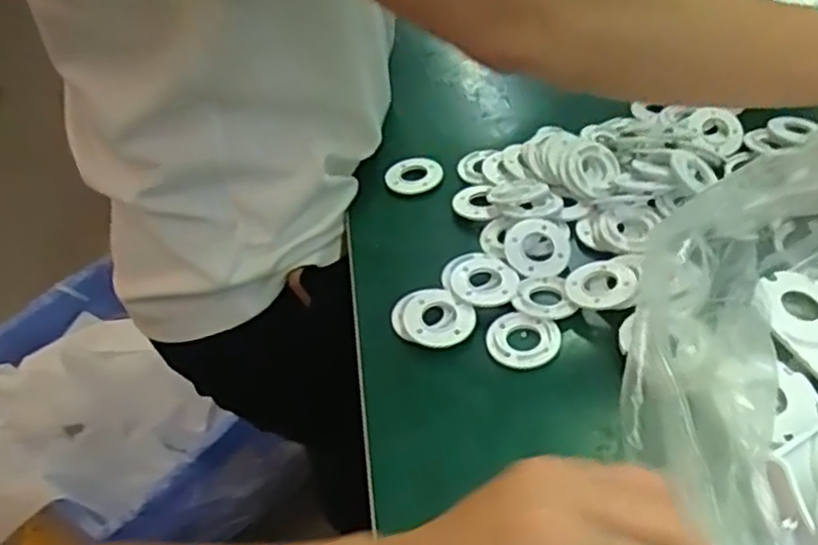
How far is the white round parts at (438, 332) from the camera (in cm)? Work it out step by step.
Opposite edges: (391, 318), (476, 318)
Physical size ≈ 5.3 cm
Apparent size = 476 − 391 = 85 px
Focal length ≈ 710 px
Distance from the camera = focal length × physical size / apparent size = 710 × 5.3 / 85 = 44.3 cm
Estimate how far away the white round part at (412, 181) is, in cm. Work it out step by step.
Opposite edges: (384, 181), (443, 169)
Physical size ≈ 4.7 cm
Apparent size = √((443 − 384)² + (181 − 169)²) = 60 px
Distance from the camera = focal length × physical size / apparent size = 710 × 4.7 / 60 = 55.6 cm
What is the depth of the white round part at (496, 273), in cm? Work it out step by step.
Opposite edges: (444, 281), (520, 281)
Physical size ≈ 5.0 cm
Apparent size = 520 − 444 = 76 px
Distance from the camera = focal length × physical size / apparent size = 710 × 5.0 / 76 = 46.7 cm
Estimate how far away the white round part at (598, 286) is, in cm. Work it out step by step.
Opposite edges: (564, 284), (637, 283)
Physical size ≈ 4.7 cm
Apparent size = √((637 − 564)² + (284 − 283)²) = 73 px
Distance from the camera = focal length × physical size / apparent size = 710 × 4.7 / 73 = 45.7 cm
